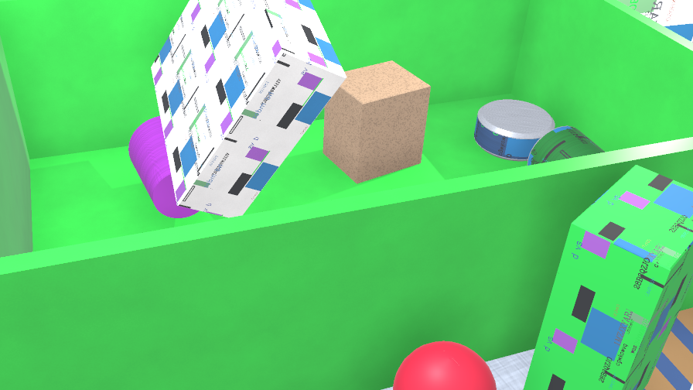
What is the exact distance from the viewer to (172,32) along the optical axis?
692mm

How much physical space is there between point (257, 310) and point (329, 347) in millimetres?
67

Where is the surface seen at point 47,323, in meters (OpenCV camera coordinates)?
(-0.160, 0.069, 0.389)

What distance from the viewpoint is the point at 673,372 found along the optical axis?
21.96 inches

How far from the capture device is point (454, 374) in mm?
456

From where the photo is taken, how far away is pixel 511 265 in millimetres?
501

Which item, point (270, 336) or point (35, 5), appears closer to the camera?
point (270, 336)

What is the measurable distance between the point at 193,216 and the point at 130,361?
26.9 centimetres

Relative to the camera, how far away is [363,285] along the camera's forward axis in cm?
46.0

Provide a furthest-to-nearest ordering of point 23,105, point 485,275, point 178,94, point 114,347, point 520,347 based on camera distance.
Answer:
point 23,105 → point 178,94 → point 520,347 → point 485,275 → point 114,347

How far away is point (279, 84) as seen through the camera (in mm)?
535

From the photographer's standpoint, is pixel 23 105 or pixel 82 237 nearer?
pixel 82 237

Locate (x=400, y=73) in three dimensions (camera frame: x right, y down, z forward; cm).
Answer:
(5.5, -12.4, 74.3)

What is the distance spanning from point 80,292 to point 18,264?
1.35 inches

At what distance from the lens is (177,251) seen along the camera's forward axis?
393mm

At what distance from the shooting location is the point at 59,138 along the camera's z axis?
745 mm

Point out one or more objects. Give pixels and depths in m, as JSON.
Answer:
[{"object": "can", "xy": [511, 128], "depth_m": 0.779}, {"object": "box", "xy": [240, 95], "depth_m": 0.550}]

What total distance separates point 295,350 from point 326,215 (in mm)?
108
